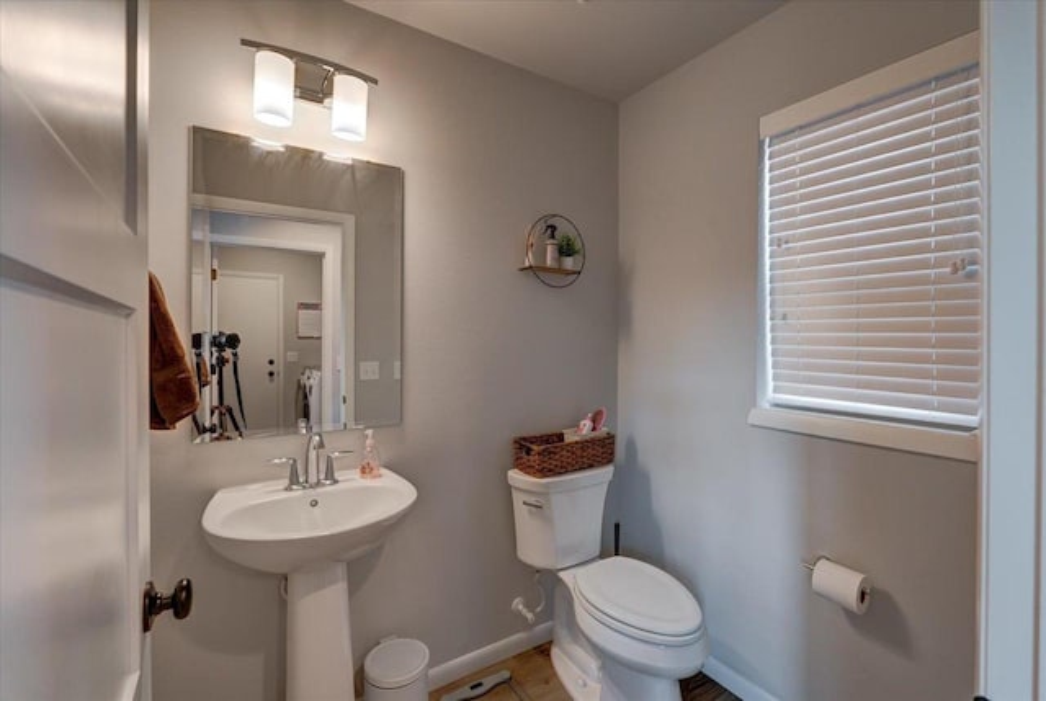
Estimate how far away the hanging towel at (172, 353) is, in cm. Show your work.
Edge pixels: (152, 272), (155, 430)
Real span ≈ 36.5 cm
Apparent span = sqrt((155 - 152)^2 + (430 - 272)^2) = 158 px
Focal length ≈ 460 px
Depth = focal length * real span / apparent span = 460 * 36.5 / 158 = 106.3 cm
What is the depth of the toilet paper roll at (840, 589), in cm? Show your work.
Edge pixels: (811, 573), (869, 598)
Real span ≈ 18.8 cm
Apparent span = sqrt((869 - 811)^2 + (598 - 573)^2) = 63 px
Depth = focal length * real span / apparent span = 460 * 18.8 / 63 = 137.3 cm
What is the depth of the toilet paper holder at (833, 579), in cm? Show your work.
Edge pixels: (804, 565), (870, 594)
Real span ≈ 23.0 cm
Apparent span = sqrt((870 - 804)^2 + (594 - 565)^2) = 72 px
Depth = focal length * real span / apparent span = 460 * 23.0 / 72 = 146.9 cm
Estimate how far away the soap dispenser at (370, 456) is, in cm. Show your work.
Edge pixels: (370, 428), (369, 478)
Real span ≈ 17.4 cm
Apparent span = sqrt((370 - 369)^2 + (478 - 428)^2) = 50 px
Depth = focal length * real span / apparent span = 460 * 17.4 / 50 = 160.1 cm
